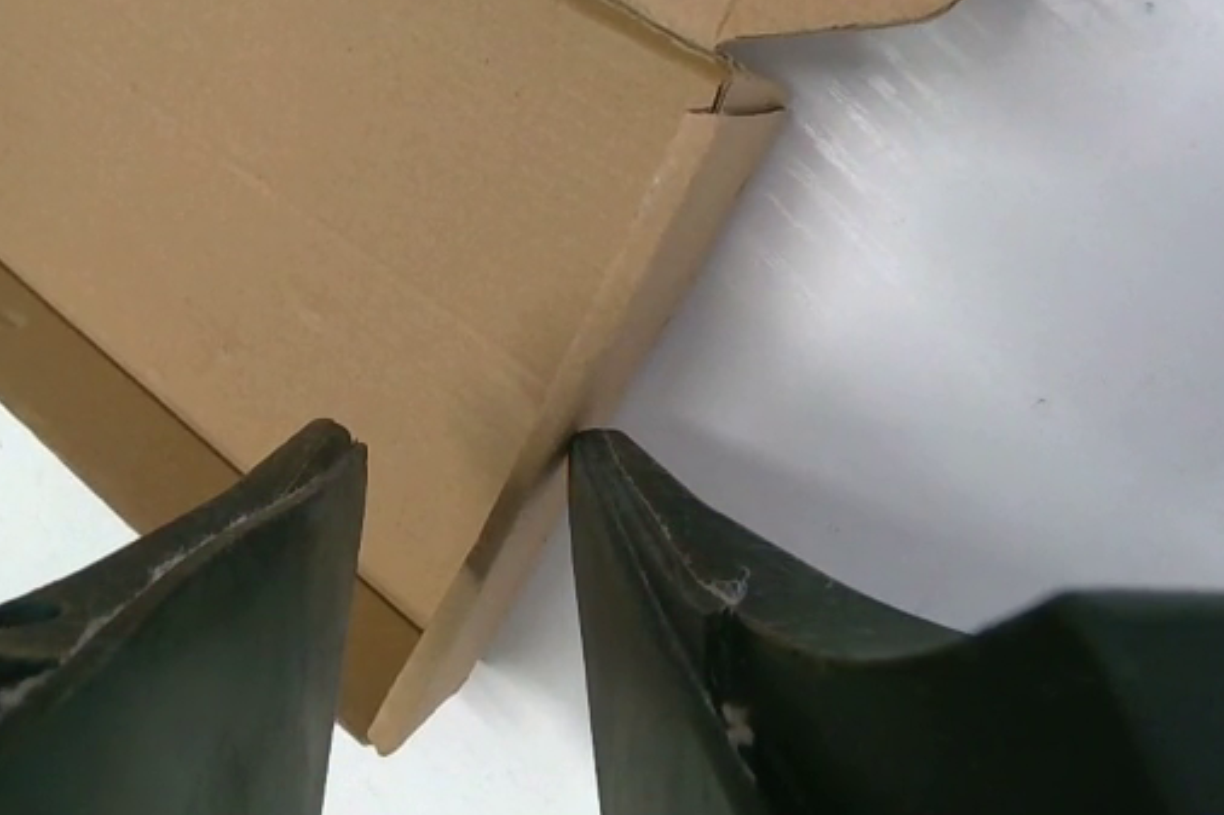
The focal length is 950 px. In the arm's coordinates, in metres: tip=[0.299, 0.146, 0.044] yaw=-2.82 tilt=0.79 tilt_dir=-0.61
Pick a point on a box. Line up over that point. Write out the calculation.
Box: at (267, 160)
Where the gripper would land: (536, 395)
Error right in the image ≈ -0.065 m
Error up in the image ≈ 0.037 m
Image right, in the arm's axes = (cos(yaw), sin(yaw)) = (cos(-2.82), sin(-2.82)) = (-0.949, -0.316)
Image up, in the arm's axes = (-sin(yaw), cos(yaw)) = (0.316, -0.949)
Move = error right · image right + error up · image up = -0.065 · (-0.949, -0.316) + 0.037 · (0.316, -0.949) = (0.073, -0.015) m
Goal = tip + move = (0.299, 0.146) + (0.073, -0.015) = (0.372, 0.131) m
Length of the move = √(0.073² + (-0.015)²) = 0.075 m
Already lined up (within 0.02 m)? 0.075 ≥ 0.02, so no
